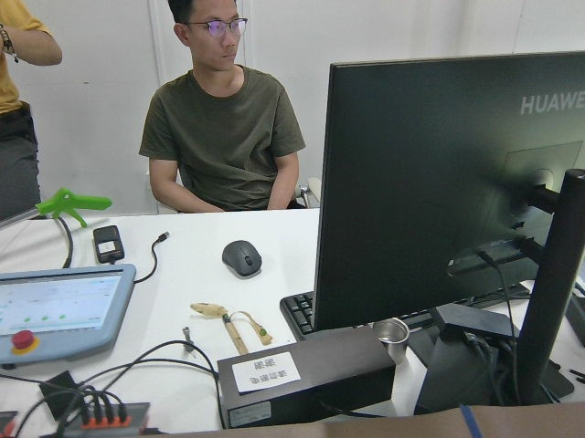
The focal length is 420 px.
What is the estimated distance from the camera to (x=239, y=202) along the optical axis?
4.570ft

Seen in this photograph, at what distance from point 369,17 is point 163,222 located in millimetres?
1576

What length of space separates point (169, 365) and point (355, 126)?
1.551 feet

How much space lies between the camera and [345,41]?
2.097 meters

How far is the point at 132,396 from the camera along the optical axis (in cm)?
59.7

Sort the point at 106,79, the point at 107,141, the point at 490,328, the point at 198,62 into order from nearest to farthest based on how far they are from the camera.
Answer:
the point at 490,328
the point at 198,62
the point at 106,79
the point at 107,141

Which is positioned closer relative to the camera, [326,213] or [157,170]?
[326,213]

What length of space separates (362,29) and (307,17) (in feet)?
0.912

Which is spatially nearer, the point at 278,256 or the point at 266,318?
the point at 266,318

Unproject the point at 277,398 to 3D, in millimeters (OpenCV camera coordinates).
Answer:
(-20, 222, 517)

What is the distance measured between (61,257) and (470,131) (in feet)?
2.778

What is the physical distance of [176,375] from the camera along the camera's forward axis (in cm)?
63.0

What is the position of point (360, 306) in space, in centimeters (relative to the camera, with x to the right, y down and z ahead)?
(8.2, 10.9, 51.7)

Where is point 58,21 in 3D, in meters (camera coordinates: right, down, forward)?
(-1.067, -0.891, 1.906)

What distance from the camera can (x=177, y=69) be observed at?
205.5 centimetres

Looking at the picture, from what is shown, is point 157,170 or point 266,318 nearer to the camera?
point 266,318

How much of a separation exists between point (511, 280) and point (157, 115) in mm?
1107

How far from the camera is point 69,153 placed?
2194 mm

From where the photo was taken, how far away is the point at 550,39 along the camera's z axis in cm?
149.6

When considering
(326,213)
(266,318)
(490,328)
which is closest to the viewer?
(326,213)

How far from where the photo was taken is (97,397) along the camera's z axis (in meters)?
0.511

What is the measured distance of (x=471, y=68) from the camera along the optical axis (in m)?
0.399

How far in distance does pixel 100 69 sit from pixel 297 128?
1.186m
